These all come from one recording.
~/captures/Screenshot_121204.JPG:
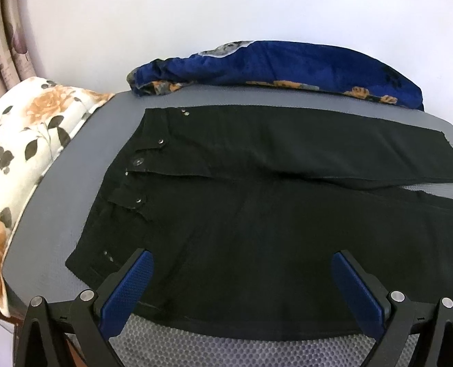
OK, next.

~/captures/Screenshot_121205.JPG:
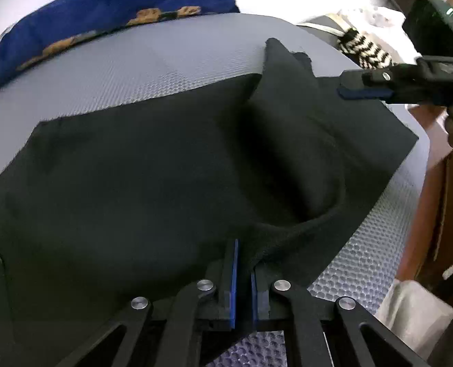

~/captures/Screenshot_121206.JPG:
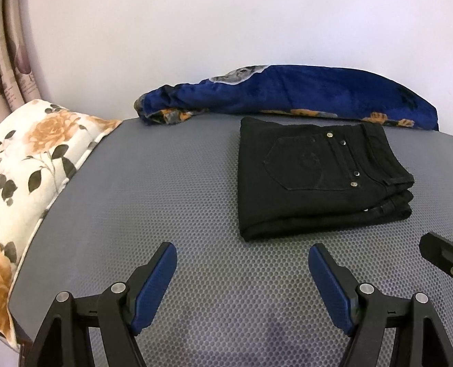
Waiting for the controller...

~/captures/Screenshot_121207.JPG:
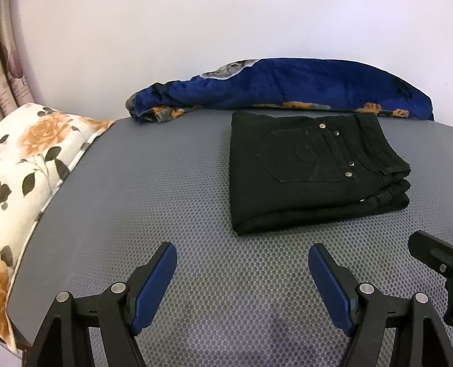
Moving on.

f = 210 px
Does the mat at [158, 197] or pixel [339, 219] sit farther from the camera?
The mat at [158, 197].

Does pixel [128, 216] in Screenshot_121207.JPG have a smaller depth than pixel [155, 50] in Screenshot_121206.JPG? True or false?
True.

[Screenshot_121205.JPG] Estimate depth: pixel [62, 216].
12 cm.

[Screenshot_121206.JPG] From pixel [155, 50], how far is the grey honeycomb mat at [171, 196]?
43 cm.

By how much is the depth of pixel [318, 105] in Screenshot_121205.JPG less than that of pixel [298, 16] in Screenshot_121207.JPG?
13 cm.

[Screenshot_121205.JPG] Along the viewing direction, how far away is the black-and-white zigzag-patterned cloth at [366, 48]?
53 cm.

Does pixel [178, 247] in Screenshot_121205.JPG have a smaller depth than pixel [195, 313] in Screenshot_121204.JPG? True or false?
True.

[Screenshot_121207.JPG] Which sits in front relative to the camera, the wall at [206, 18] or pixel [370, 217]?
Pixel [370, 217].

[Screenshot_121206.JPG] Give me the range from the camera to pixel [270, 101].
42 cm.

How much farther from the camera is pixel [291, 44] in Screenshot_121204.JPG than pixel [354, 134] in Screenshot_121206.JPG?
9 cm.

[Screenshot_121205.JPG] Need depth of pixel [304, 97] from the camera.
23 cm.

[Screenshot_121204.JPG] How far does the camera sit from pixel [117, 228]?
24 cm.

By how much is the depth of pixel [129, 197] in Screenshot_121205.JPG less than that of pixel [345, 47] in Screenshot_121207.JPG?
26 cm.

